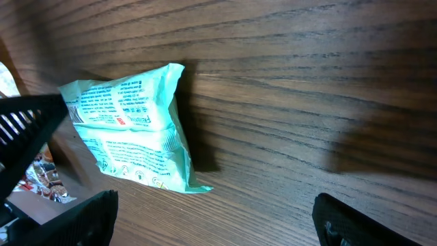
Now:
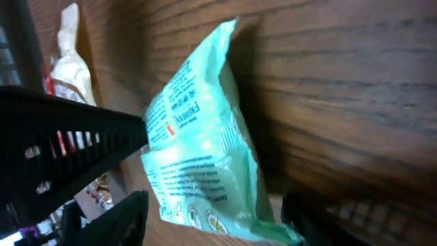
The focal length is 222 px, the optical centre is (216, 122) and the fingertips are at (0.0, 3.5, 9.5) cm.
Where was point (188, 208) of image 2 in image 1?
[136, 172]
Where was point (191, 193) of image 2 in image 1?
[139, 164]
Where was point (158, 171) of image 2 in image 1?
[102, 142]
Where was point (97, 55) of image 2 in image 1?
[15, 54]
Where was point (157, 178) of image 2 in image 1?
[100, 146]
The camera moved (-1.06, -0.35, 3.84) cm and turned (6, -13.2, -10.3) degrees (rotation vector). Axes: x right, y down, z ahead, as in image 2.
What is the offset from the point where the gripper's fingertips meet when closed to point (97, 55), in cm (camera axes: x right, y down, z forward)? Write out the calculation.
Same point in image 1: (15, 54)
Lens distortion: small, but the shift is too small to rely on once the turn is undone
Estimated depth ≈ 21.4 cm
Right of the camera = (x - centre x) * depth / focal length = (97 - 216) * 21.4 / 222 = -11.5 cm
Down from the camera = (y - centre y) * depth / focal length = (55 - 122) * 21.4 / 222 = -6.5 cm
From the fingertips = (right, down, depth) - fingertips = (-11.5, -6.5, 21.4) - (0.0, 3.5, 9.5) = (-11.5, -10.0, 11.9) cm
Between the fingers? no
